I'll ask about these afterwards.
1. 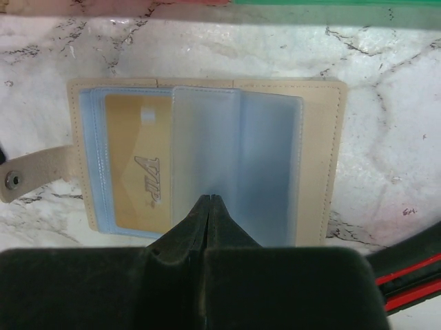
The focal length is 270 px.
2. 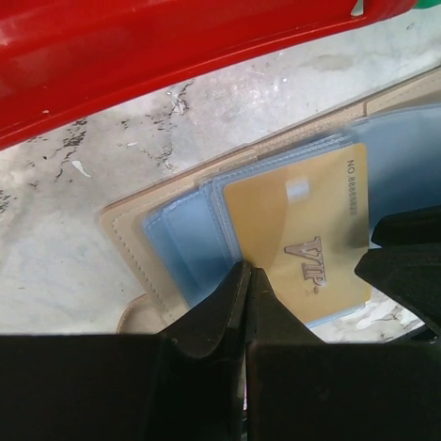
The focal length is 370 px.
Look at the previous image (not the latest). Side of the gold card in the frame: left.
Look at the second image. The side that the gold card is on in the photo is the right.
